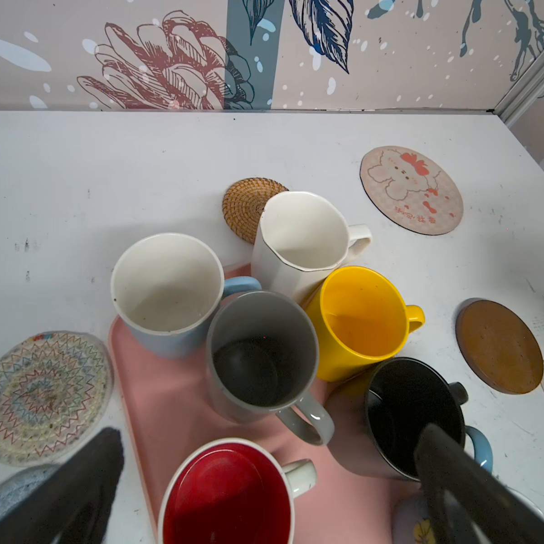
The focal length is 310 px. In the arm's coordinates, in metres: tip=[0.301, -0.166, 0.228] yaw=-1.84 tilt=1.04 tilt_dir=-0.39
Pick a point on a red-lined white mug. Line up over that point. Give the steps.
Red-lined white mug: pixel (231, 493)
Where the gripper would land: (219, 461)
Error right in the picture ≈ 0.012 m
Error up in the picture ≈ -0.022 m
Picture right, in the arm's axes = (cos(yaw), sin(yaw)) = (cos(-1.84), sin(-1.84)) = (-0.266, -0.964)
Picture up, in the arm's axes = (-sin(yaw), cos(yaw)) = (0.964, -0.266)
Move = error right × picture right + error up × picture up = 0.012 × (-0.266, -0.964) + (-0.022) × (0.964, -0.266) = (-0.024, -0.006) m
Goal = tip + move = (0.301, -0.166) + (-0.024, -0.006) = (0.277, -0.172) m
Distance to move = √((-0.024)² + (-0.006)²) = 0.025 m
Lined up already (within 0.02 m)? 0.025 ≥ 0.02, so no
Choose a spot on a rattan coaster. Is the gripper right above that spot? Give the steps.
Rattan coaster: pixel (246, 197)
Where the gripper would land: (219, 461)
Error right in the picture ≈ 0.017 m
Error up in the picture ≈ 0.292 m
Picture right, in the arm's axes = (cos(yaw), sin(yaw)) = (cos(-1.84), sin(-1.84)) = (-0.266, -0.964)
Picture up, in the arm's axes = (-sin(yaw), cos(yaw)) = (0.964, -0.266)
Move = error right × picture right + error up × picture up = 0.017 × (-0.266, -0.964) + 0.292 × (0.964, -0.266) = (0.277, -0.094) m
Goal = tip + move = (0.301, -0.166) + (0.277, -0.094) = (0.578, -0.260) m
Distance to move = √(0.277² + (-0.094)²) = 0.293 m
Lined up (within 0.02 m)? 0.293 ≥ 0.02, so no
